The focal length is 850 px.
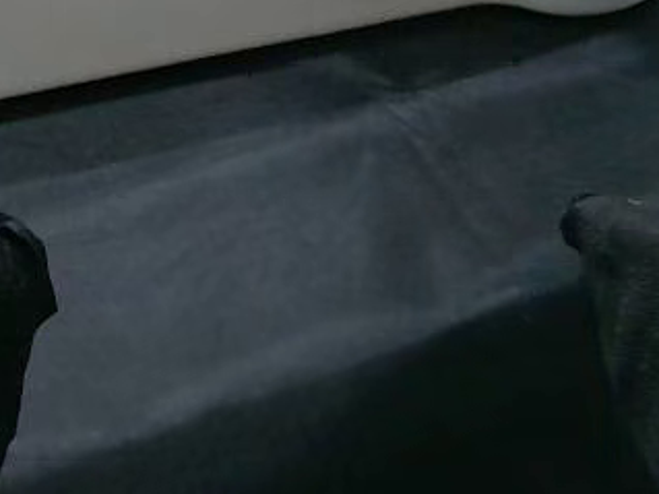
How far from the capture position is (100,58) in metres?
0.210

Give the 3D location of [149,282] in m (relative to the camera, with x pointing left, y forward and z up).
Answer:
(0.036, 0.166, -0.007)

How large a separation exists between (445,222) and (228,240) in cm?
4.5

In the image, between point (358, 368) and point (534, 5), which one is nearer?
point (358, 368)

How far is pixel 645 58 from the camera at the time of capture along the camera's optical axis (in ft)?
0.684

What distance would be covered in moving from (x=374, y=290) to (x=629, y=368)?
72 mm

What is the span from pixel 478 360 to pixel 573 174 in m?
0.051

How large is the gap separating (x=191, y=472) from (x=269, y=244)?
0.049 meters

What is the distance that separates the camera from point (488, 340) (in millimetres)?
156

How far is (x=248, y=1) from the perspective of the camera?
210 millimetres

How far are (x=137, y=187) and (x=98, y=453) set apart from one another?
0.065m

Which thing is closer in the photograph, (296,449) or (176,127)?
(296,449)

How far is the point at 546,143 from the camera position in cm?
18.9

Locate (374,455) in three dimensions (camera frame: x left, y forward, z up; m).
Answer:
(-0.007, 0.148, -0.035)

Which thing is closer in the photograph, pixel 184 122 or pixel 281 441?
pixel 281 441

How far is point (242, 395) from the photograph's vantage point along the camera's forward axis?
14.9 centimetres

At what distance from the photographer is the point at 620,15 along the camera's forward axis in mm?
224

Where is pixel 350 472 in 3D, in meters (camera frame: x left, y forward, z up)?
(-0.003, 0.147, -0.038)

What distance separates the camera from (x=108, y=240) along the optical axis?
17.4 centimetres

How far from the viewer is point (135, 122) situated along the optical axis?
203mm
